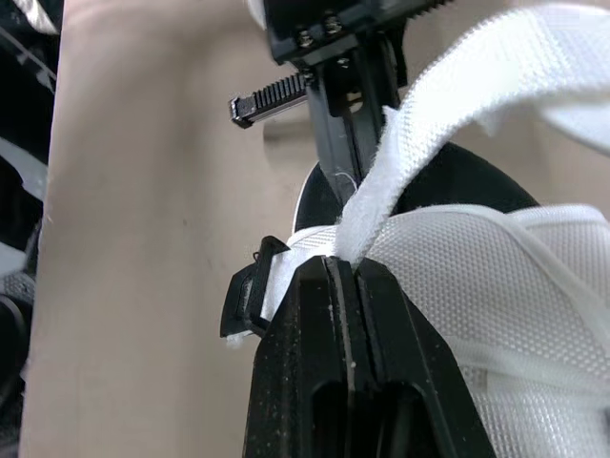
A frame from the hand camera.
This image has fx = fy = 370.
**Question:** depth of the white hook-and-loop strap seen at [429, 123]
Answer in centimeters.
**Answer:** roughly 7.8 cm

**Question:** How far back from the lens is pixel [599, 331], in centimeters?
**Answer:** roughly 8.7 cm

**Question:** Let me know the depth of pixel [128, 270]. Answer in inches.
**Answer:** roughly 7.1 in

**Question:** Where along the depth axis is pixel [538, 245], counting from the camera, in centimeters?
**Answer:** roughly 9.8 cm

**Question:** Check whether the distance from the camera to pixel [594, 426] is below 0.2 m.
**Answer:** yes

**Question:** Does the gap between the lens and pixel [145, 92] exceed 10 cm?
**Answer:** yes

